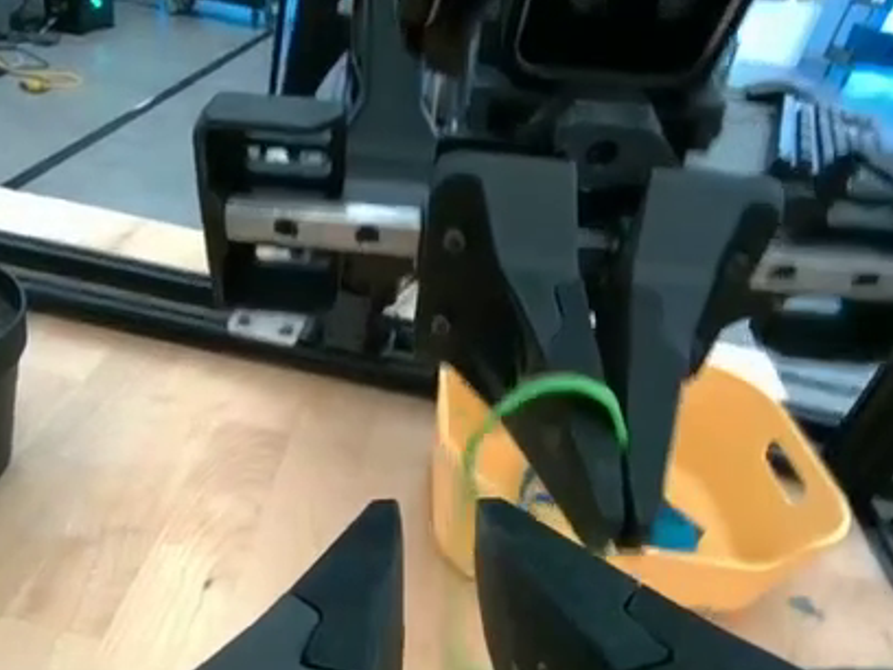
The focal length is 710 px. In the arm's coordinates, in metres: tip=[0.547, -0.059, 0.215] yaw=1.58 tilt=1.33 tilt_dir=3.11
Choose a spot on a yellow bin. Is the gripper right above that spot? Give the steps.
Yellow bin: at (751, 489)
Where the gripper would land: below the picture
Error right in the picture ~ 0.245 m
Error up in the picture ~ 0.232 m
Picture right, in the arm's axes = (cos(yaw), sin(yaw)) = (cos(1.58), sin(1.58)) = (-0.009, 1.000)
Picture up, in the arm's axes = (-sin(yaw), cos(yaw)) = (-1.000, -0.009)
Move = error right * picture right + error up * picture up = 0.245 * (-0.009, 1.000) + 0.232 * (-1.000, -0.009) = (-0.234, 0.243) m
New position = tip + move = (0.547, -0.059) + (-0.234, 0.243) = (0.313, 0.184) m
Distance to move = sqrt((-0.234)**2 + 0.243**2) = 0.337 m
Lined up (within 0.02 m)? 0.337 >= 0.02, so no
